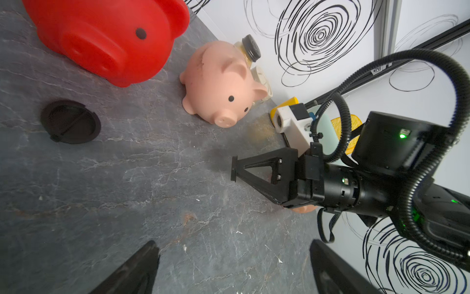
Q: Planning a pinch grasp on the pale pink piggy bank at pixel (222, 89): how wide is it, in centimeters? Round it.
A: 11
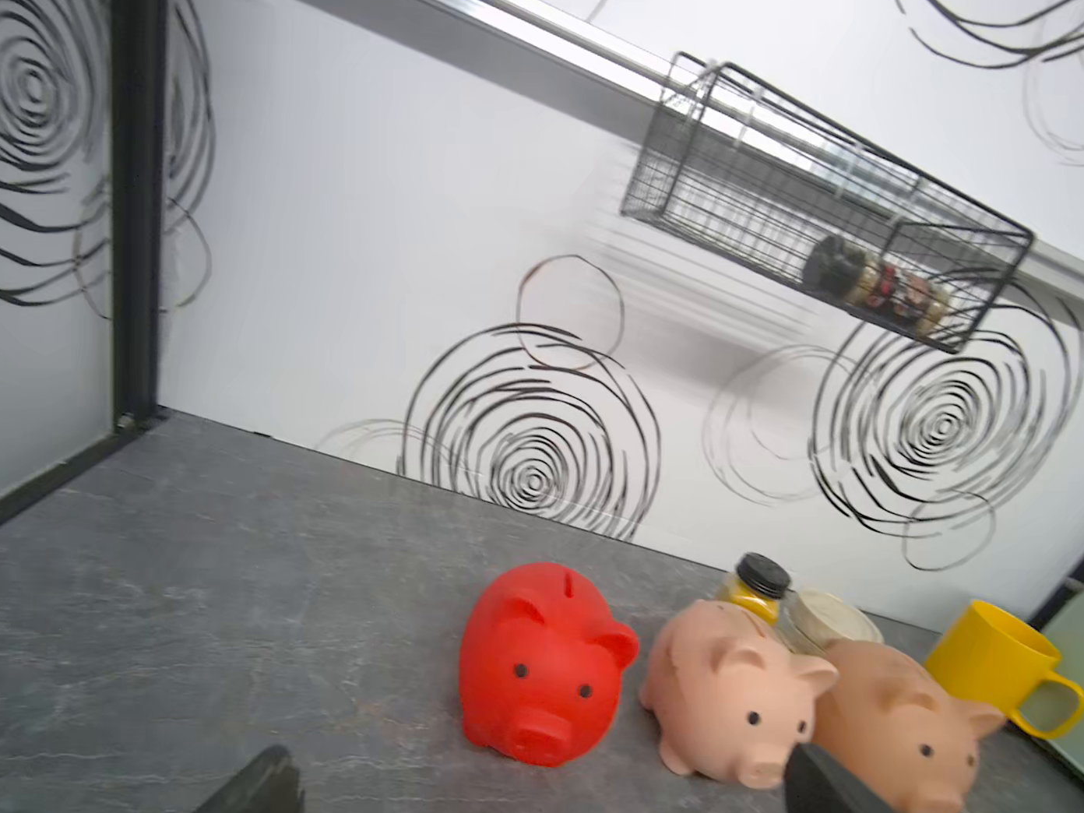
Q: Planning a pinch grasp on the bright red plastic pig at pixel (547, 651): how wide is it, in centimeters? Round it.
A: 10
